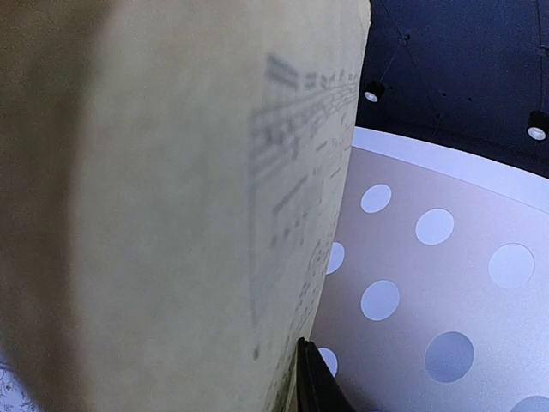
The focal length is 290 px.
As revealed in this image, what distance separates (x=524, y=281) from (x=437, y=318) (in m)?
0.038

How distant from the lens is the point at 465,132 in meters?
3.280

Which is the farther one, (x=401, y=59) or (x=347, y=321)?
(x=401, y=59)

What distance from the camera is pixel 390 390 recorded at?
0.095 metres

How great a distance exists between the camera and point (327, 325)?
5.18 inches

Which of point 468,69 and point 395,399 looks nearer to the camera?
point 395,399

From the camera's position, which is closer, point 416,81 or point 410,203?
point 410,203

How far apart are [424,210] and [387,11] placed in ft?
10.061

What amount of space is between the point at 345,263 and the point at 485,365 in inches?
3.29

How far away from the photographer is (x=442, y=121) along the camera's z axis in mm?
3390

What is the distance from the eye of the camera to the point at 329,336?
12.8 centimetres

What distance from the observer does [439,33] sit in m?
2.175

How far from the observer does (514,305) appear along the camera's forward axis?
78 millimetres

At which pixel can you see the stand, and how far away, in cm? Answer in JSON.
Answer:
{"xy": [314, 382], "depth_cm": 6.6}

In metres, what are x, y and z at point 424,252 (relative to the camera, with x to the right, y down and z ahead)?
(0.064, 0.021, 0.115)

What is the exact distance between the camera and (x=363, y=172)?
165 mm

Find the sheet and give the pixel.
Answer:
[171, 215]

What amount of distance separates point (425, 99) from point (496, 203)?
3.767 metres

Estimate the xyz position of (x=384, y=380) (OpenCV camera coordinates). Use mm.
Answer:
(44, 72, 98)
